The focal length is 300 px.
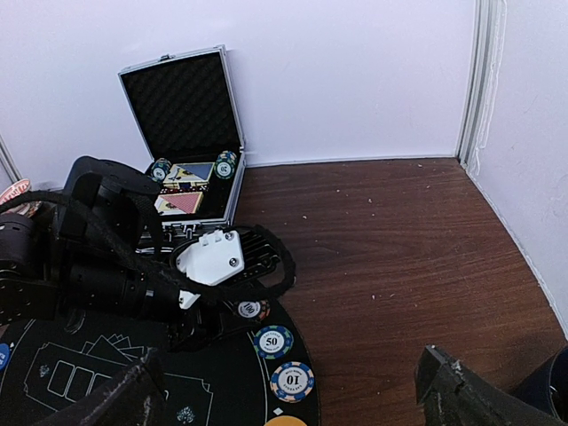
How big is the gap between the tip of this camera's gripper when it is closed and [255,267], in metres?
0.143

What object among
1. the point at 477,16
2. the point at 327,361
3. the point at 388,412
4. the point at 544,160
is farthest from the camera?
the point at 477,16

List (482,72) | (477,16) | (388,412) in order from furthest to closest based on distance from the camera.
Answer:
(482,72), (477,16), (388,412)

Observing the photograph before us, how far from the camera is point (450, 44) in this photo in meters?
0.451

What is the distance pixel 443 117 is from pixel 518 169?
192 mm

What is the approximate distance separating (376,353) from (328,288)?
102 millimetres

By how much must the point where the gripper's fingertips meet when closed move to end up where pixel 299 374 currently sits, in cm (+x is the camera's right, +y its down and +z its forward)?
(0.9, 10.2, 16.7)

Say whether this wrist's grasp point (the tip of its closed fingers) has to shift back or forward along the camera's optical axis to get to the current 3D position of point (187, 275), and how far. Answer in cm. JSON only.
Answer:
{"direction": "forward", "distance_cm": 15.5}

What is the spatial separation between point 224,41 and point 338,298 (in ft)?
1.498

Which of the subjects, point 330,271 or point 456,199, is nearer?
point 330,271

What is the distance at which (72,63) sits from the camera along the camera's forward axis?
466 millimetres

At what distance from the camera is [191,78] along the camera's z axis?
1.545 ft

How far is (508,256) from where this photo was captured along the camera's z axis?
0.356 meters

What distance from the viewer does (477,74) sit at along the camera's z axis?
0.468 m

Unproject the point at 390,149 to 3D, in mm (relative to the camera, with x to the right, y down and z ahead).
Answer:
(213, -126, 593)

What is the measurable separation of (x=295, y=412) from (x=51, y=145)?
0.776m

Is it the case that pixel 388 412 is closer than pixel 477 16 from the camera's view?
Yes

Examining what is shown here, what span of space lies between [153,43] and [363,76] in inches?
15.60

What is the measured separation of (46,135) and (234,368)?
27.84 inches

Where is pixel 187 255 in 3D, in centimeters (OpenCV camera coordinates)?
(-8.9, 4.0, 25.5)

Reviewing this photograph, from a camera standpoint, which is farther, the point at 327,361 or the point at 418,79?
the point at 418,79

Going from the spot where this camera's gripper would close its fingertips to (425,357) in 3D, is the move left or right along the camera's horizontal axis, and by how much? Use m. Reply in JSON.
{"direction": "right", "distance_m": 0.046}

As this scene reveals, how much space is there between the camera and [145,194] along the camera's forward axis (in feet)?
0.642

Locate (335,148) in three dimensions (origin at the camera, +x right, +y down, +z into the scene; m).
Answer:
(0.095, -0.125, 0.596)

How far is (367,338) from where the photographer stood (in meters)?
0.300

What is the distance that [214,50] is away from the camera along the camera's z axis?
43.7 cm

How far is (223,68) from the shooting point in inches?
18.11
